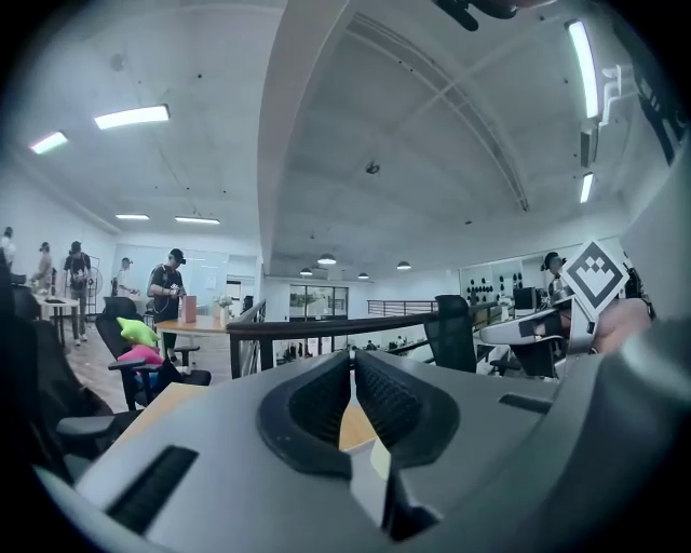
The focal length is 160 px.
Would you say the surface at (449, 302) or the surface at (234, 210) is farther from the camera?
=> the surface at (234, 210)
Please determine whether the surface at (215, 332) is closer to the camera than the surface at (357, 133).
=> yes
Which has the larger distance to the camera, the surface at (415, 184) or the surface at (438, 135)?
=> the surface at (415, 184)
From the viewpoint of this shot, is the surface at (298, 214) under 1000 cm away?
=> yes
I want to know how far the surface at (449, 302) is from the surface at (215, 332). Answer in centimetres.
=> 217 cm
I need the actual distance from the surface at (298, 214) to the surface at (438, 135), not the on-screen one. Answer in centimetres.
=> 401 cm
